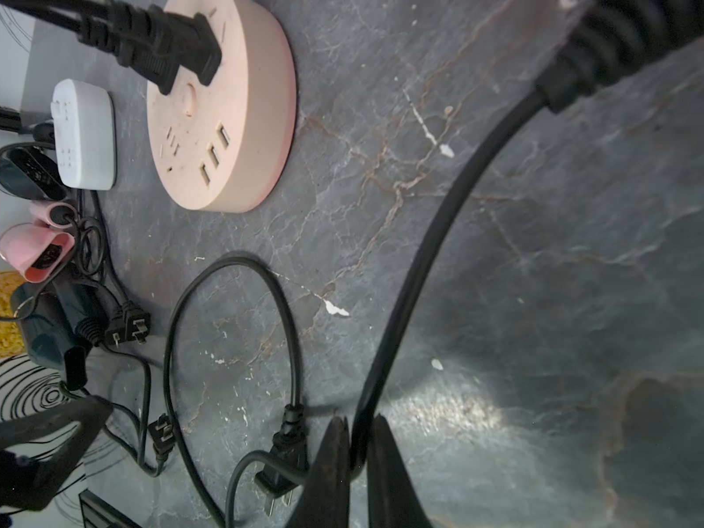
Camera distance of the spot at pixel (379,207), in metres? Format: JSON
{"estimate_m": 0.128}
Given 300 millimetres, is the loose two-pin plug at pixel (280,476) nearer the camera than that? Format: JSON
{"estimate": true}
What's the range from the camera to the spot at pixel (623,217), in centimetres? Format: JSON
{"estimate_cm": 7.9}
